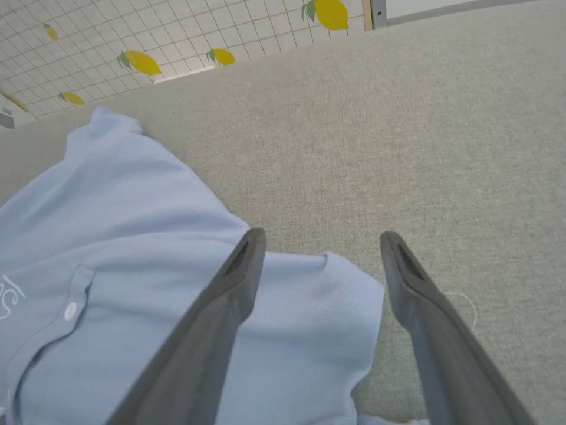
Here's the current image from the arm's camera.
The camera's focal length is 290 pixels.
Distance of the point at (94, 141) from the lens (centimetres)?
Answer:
33 centimetres
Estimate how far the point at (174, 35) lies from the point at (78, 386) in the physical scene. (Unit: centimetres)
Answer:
93 centimetres
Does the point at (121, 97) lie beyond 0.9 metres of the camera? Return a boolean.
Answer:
false
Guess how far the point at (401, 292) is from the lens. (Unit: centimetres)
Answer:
8 centimetres
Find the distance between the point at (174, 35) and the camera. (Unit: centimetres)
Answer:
85 centimetres
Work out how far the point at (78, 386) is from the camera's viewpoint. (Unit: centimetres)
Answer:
18 centimetres
